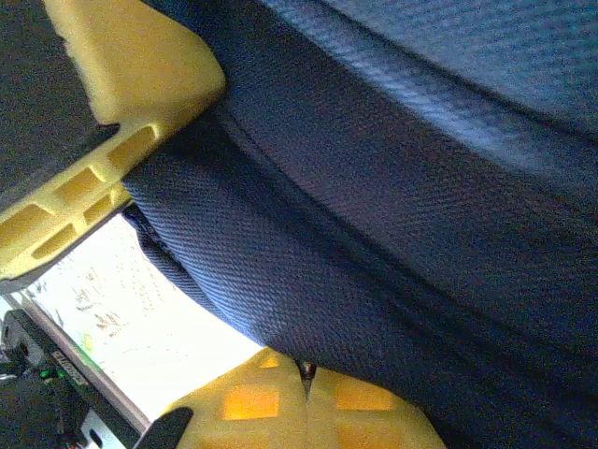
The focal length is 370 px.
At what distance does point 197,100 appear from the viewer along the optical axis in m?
0.084

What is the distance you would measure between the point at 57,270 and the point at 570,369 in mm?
312

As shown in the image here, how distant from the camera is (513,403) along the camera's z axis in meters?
0.066

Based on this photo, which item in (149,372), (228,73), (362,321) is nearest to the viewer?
(362,321)

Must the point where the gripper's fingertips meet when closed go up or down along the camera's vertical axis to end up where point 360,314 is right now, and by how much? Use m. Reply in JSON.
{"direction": "up", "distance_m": 0.018}

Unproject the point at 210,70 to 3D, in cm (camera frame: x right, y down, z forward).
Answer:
(-2.3, -3.8, 9.0)

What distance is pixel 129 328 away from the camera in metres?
0.223

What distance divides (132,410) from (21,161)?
0.718 ft

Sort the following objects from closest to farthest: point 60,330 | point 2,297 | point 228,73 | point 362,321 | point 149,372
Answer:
point 362,321
point 228,73
point 149,372
point 60,330
point 2,297

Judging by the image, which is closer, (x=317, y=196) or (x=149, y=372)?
(x=317, y=196)

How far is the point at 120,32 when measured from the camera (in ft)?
0.216

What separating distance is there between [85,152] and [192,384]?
0.540 ft

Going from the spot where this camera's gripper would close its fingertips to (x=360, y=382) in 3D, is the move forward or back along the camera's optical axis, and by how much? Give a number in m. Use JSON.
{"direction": "back", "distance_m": 0.022}

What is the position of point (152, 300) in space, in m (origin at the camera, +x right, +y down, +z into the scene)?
(-0.086, 0.044, 0.210)

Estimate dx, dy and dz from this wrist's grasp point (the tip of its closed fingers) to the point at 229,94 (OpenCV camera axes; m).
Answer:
(-0.020, -0.070, 0.003)

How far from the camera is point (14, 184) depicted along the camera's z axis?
0.167 ft

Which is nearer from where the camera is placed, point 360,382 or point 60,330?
point 360,382

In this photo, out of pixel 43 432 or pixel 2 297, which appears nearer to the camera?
pixel 43 432

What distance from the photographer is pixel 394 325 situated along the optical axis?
69 mm

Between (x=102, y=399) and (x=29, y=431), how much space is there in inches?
1.60

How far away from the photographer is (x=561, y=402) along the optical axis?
0.066 meters

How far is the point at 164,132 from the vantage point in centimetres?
8.2

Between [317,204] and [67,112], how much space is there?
51 mm

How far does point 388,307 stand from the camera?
0.233 feet

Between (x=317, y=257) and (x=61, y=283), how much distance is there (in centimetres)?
27.0

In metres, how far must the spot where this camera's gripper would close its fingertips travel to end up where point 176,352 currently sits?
0.131

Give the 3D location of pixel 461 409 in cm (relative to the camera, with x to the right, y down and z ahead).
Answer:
(2.7, 3.2, 6.2)
